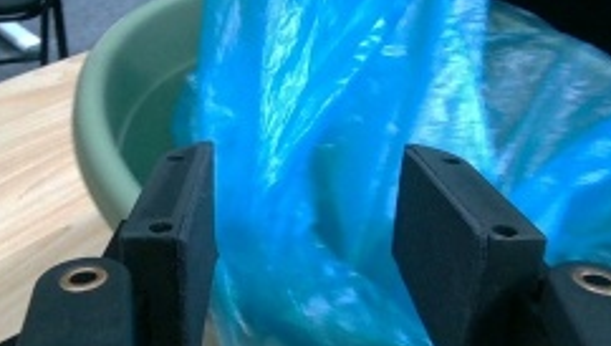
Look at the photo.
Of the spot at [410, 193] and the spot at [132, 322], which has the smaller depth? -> The spot at [132, 322].
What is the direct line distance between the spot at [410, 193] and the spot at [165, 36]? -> 13.8 cm.
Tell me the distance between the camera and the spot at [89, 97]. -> 15.9 cm.
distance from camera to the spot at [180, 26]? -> 20.9 cm.
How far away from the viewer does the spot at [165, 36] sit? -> 20.3 cm.
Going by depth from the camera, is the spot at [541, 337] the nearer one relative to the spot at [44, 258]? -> Yes.
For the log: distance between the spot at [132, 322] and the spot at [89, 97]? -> 11.4 cm.
